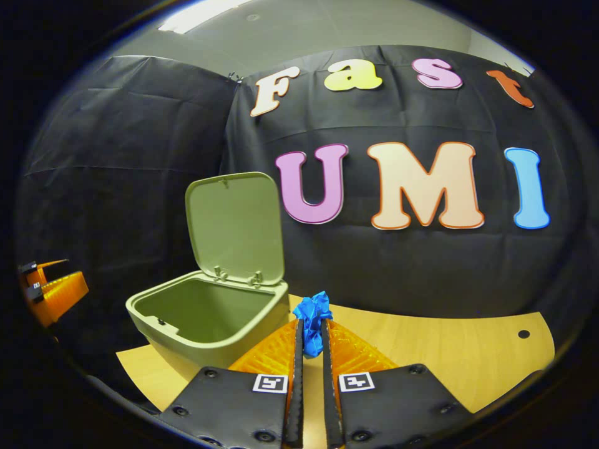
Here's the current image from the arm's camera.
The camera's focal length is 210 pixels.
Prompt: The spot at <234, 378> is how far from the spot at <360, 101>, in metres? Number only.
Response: 0.869

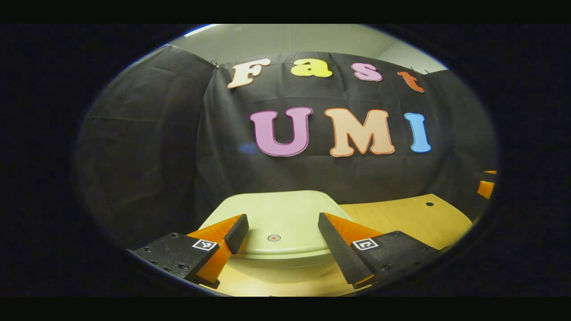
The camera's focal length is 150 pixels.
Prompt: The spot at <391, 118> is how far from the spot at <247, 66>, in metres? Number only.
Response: 0.997

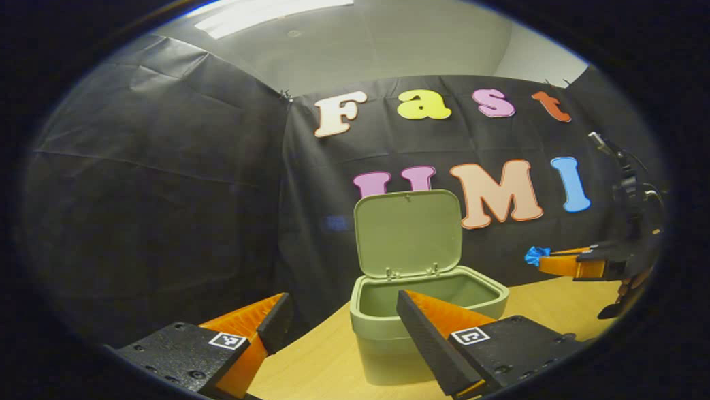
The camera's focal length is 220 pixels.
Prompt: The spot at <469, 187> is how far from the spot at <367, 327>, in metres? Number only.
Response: 0.696

